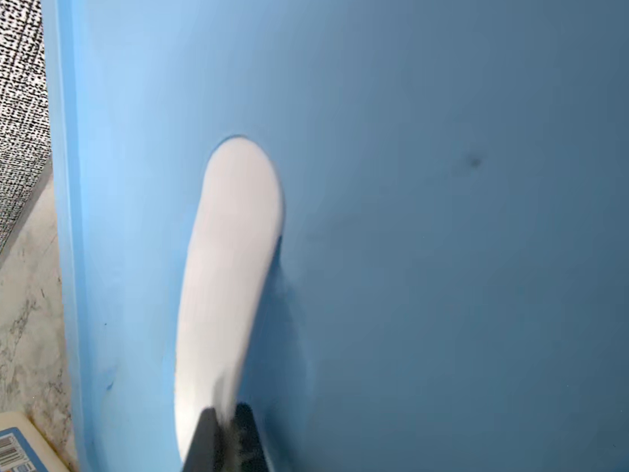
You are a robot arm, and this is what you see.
Which of the two, the spot at pixel (589, 28) or the spot at pixel (202, 45), is further from the camera?
Options: the spot at pixel (202, 45) | the spot at pixel (589, 28)

the spot at pixel (202, 45)

Quick one: how much further out is the spot at pixel (40, 21) than the spot at pixel (197, 172)?
Options: 0.153 m | 0.092 m

0.092 m

How much extra depth does the spot at pixel (5, 457) have over the spot at pixel (201, 116)?
Options: 0.049 m | 0.277 m | 0.088 m | 0.156 m

0.156 m

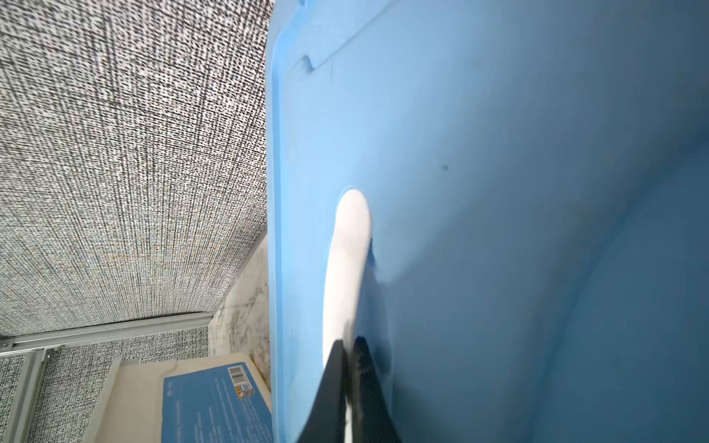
Which of the two, the spot at pixel (245, 295) or the spot at pixel (390, 199), is further from the camera?
Options: the spot at pixel (390, 199) | the spot at pixel (245, 295)

the spot at pixel (245, 295)

Quick one: how much further out is the spot at pixel (105, 323) than the spot at pixel (233, 20)?
Options: 0.526 m | 0.344 m

0.526 m

How much extra depth does the spot at pixel (123, 146) have over the spot at pixel (363, 171)?
Options: 0.277 m | 0.438 m | 0.176 m

0.176 m

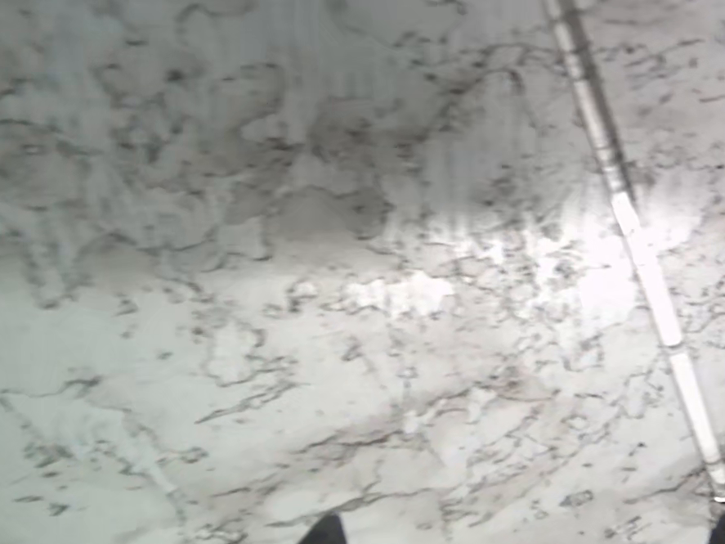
Which of the two, the spot at pixel (218, 514) or the spot at pixel (584, 26), is further from the camera?
Options: the spot at pixel (218, 514) | the spot at pixel (584, 26)

the spot at pixel (218, 514)

Quick one: how much further out is the spot at pixel (409, 413) than the spot at pixel (424, 169)?
Options: 0.019 m | 0.080 m | 0.031 m | 0.050 m

0.031 m

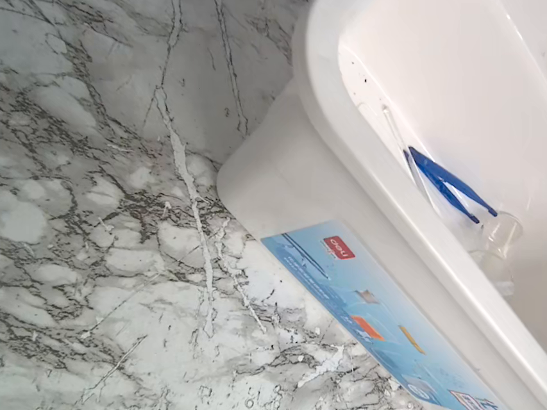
Which of the two, the spot at pixel (453, 409) or the spot at pixel (509, 257), is further from the camera?
Options: the spot at pixel (453, 409) | the spot at pixel (509, 257)

the spot at pixel (509, 257)

Quick one: how much further out is the spot at pixel (504, 116) than the spot at pixel (217, 231)?
Options: 0.052 m | 0.537 m | 0.246 m | 0.113 m

0.052 m

